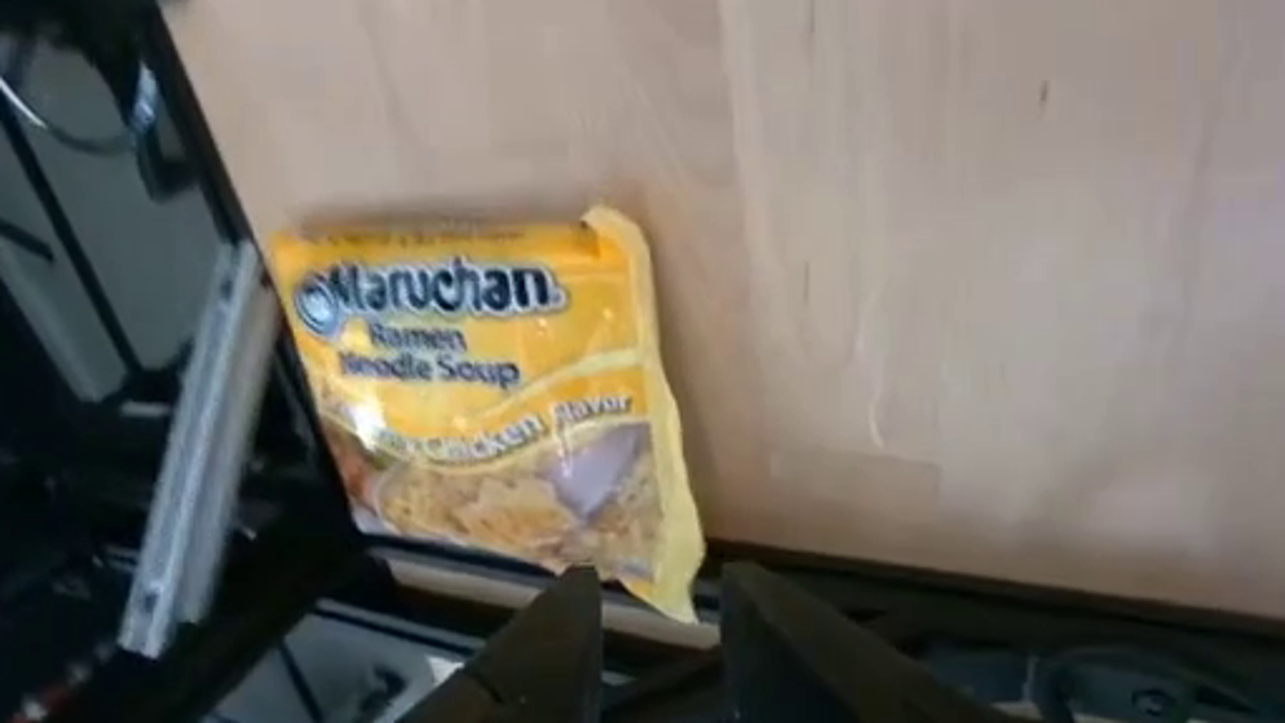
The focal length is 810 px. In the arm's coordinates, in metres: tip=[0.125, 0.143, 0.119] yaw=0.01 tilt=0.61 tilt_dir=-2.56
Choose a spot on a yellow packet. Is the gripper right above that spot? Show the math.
Yellow packet: pixel (478, 330)
Going straight down, the gripper lands at: (883, 260)
Error right in the picture ≈ -0.099 m
Error up in the picture ≈ -0.034 m
Picture right, in the arm's axes = (cos(yaw), sin(yaw)) = (cos(0.01), sin(0.01)) = (1.000, 0.010)
Picture up, in the arm's axes = (-sin(yaw), cos(yaw)) = (-0.010, 1.000)
Move = error right * picture right + error up * picture up = -0.099 * (1.000, 0.010) + (-0.034) * (-0.010, 1.000) = (-0.099, -0.035) m
Goal = tip + move = (0.125, 0.143) + (-0.099, -0.035) = (0.026, 0.108) m
Length of the move = sqrt((-0.099)^2 + (-0.035)^2) = 0.105 m
Lined up (within 0.02 m)? 0.105 >= 0.02, so no
